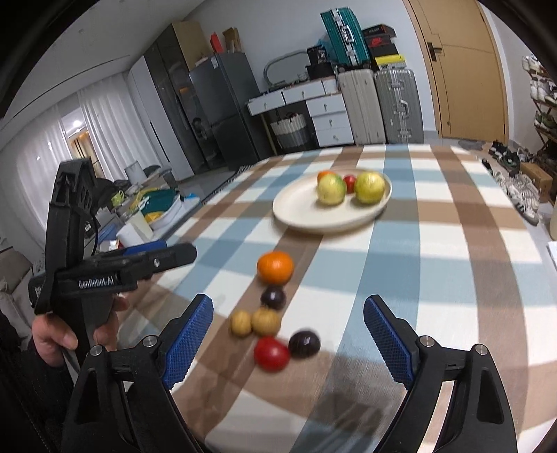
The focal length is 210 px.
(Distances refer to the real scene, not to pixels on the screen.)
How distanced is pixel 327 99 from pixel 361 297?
189.3cm

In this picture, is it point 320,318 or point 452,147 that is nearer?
point 320,318

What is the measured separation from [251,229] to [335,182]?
16.2cm

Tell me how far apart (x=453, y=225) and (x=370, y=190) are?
5.21 inches

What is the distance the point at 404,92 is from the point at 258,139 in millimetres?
1598

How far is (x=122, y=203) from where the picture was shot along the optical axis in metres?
1.20

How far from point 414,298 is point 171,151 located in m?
3.66

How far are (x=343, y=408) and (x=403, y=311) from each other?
0.10m

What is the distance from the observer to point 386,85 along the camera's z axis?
1235mm

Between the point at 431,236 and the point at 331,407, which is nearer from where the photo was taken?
the point at 331,407

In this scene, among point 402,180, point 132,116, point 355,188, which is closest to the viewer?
point 355,188

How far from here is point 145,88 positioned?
2.09 m

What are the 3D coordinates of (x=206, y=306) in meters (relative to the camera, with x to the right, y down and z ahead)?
(-0.043, 0.034, 0.103)

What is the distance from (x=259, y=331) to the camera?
0.611ft

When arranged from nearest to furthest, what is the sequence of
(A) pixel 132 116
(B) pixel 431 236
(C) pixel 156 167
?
(B) pixel 431 236, (C) pixel 156 167, (A) pixel 132 116

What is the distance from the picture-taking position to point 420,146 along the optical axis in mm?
463

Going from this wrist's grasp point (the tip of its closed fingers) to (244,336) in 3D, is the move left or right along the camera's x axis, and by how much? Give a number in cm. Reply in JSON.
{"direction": "left", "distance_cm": 4.7}

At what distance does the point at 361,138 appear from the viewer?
1686 millimetres

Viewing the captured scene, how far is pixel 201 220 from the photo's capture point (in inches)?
18.72

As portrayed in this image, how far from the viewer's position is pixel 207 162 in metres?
2.77

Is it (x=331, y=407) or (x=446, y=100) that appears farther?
(x=446, y=100)

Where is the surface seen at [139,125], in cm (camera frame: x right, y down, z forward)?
(-253.6, -196.8, 256.0)

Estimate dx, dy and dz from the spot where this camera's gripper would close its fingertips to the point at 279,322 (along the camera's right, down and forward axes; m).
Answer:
(-0.010, 0.039, 0.061)

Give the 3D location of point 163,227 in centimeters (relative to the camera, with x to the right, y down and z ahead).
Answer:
(-53.6, -5.9, 80.4)

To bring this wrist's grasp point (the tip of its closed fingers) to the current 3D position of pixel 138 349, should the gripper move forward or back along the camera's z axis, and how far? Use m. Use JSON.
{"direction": "back", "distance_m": 0.067}

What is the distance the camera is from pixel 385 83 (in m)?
1.23

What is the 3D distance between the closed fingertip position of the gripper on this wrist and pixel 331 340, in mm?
80
